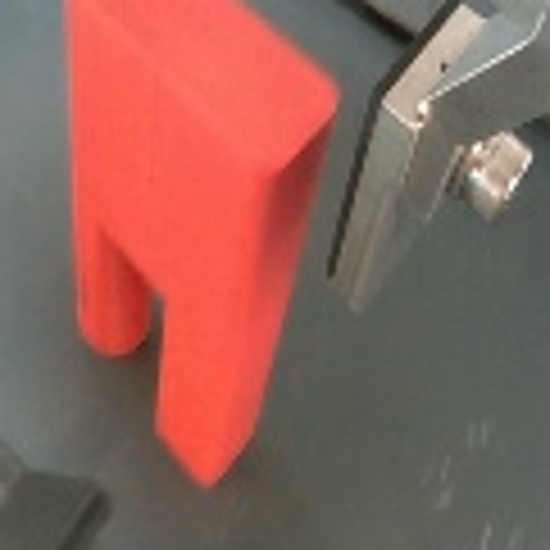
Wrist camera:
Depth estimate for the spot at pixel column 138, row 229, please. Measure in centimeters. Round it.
Around 16 cm
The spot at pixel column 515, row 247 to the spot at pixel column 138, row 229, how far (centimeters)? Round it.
Around 16 cm
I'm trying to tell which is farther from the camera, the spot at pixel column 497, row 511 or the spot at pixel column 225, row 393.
The spot at pixel column 497, row 511
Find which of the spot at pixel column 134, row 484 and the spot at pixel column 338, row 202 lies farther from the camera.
The spot at pixel column 338, row 202
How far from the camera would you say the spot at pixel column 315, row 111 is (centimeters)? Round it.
Around 13 cm
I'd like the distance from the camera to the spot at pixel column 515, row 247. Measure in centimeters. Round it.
Around 27 cm
